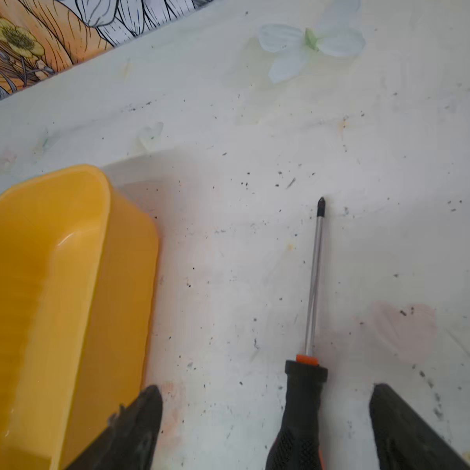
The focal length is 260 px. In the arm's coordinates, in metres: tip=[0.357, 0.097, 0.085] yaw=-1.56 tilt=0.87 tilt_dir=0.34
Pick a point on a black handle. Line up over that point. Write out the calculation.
Black handle: at (304, 406)
Going straight down, the gripper lands at: (309, 374)
Offset right in the image ≈ -0.003 m
Offset up in the image ≈ -0.015 m
Image right, in the arm's axes = (cos(yaw), sin(yaw)) = (cos(-1.56), sin(-1.56)) = (0.011, -1.000)
Image up, in the arm's axes = (-sin(yaw), cos(yaw)) = (1.000, 0.011)
Move = offset right × image right + offset up × image up = -0.003 × (0.011, -1.000) + (-0.015) × (1.000, 0.011) = (-0.015, 0.003) m
New position = tip + move = (0.357, 0.097) + (-0.015, 0.003) = (0.342, 0.100) m
Length of the move = √((-0.015)² + 0.003²) = 0.015 m
Lined up to begin with (within 0.02 m)? 0.015 < 0.02, so yes
